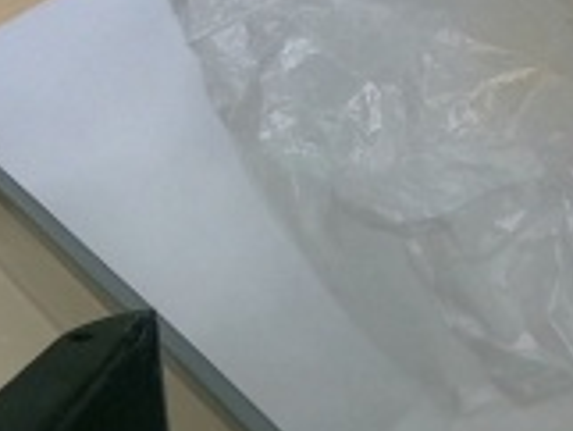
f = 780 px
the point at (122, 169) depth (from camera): 34 centimetres
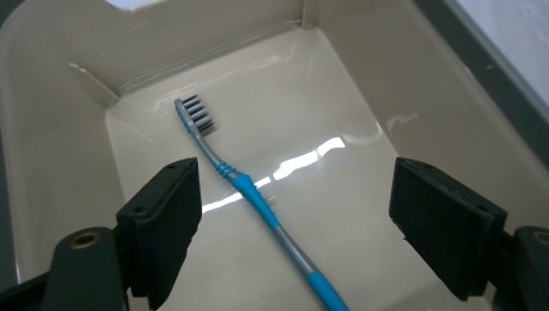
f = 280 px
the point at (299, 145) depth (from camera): 19 centimetres
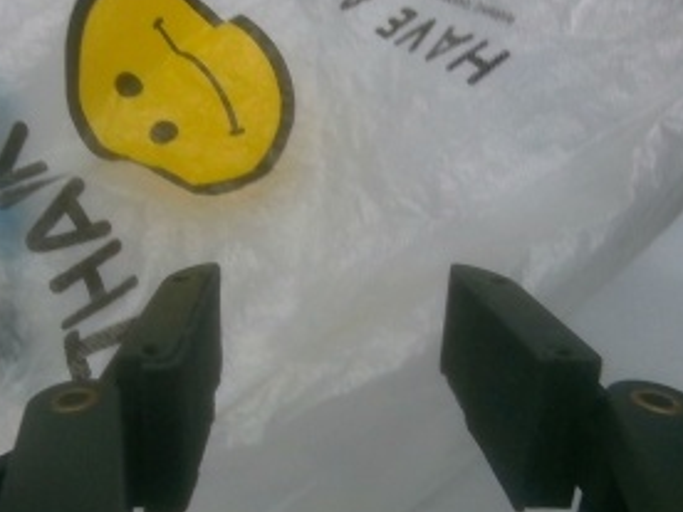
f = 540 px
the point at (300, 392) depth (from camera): 18 centimetres
